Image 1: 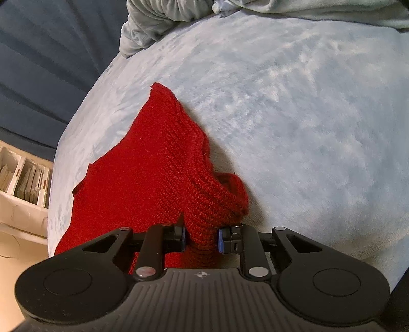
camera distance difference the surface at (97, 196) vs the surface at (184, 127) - 102mm
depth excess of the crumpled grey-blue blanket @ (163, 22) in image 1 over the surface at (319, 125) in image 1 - 371mm
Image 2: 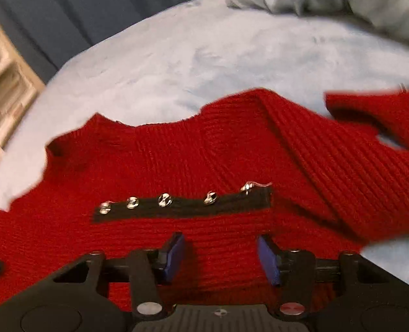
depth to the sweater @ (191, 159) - 217mm
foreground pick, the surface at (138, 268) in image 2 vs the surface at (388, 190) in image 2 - The surface at (138, 268) in image 2
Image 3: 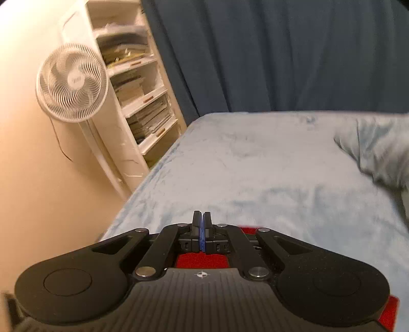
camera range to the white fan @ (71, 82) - 578mm
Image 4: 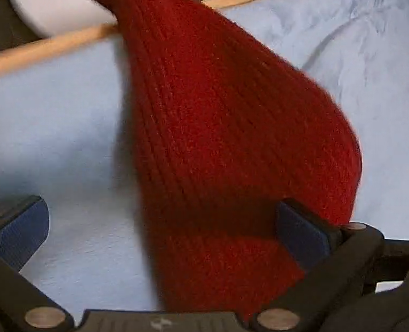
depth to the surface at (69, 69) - 177mm
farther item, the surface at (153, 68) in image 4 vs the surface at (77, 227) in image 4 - The surface at (153, 68) in image 4
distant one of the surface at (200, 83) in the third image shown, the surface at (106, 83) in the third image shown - The surface at (200, 83) in the third image shown
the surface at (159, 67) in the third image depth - 1135mm
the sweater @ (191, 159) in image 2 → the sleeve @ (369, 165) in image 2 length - 146mm
